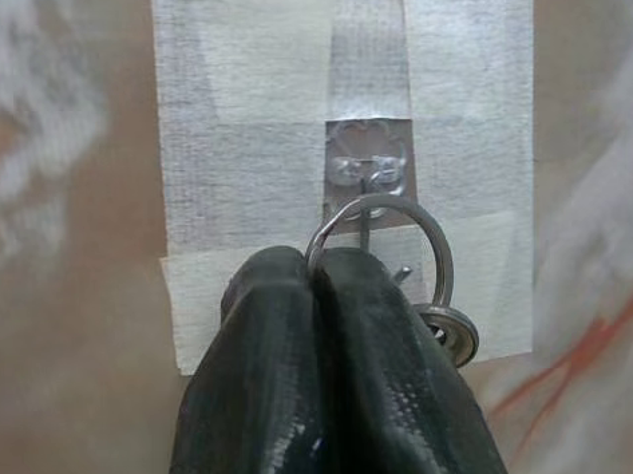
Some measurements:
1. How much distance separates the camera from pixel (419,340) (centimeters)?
Around 7.0 cm.
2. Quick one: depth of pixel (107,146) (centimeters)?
Roughly 9.2 cm from the viewpoint.
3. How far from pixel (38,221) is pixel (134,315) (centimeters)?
Approximately 2.4 cm.
